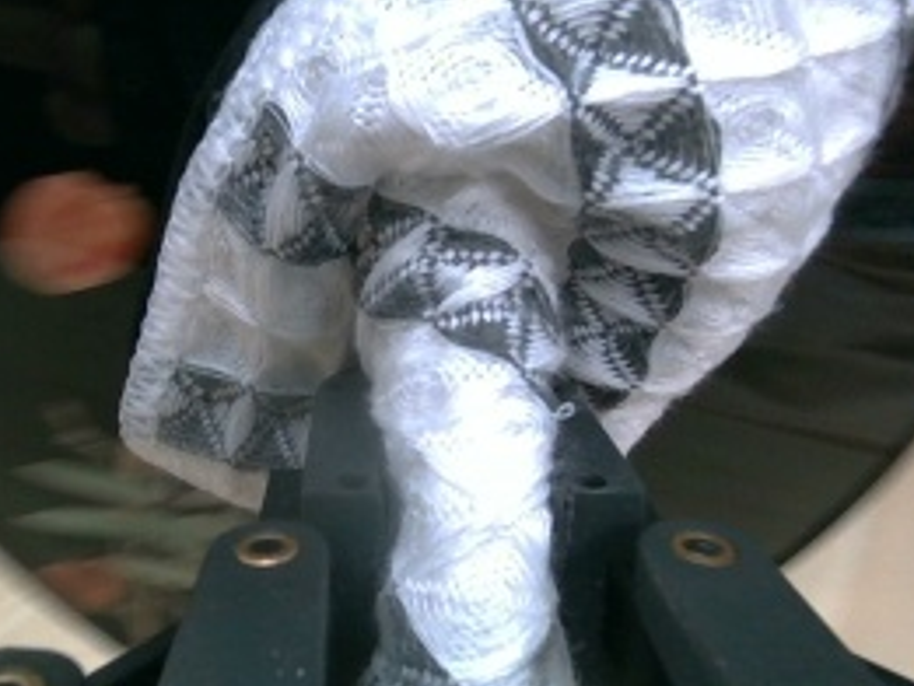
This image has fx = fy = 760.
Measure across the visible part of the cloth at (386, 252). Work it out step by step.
True size ≈ 6.6 cm
Edge pixels: (191, 161), (682, 391)
Apparent size = √((682 − 191)² + (391 − 161)²) = 542 px
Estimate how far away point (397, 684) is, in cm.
7.2
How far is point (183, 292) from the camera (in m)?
0.100
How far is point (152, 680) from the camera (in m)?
0.068
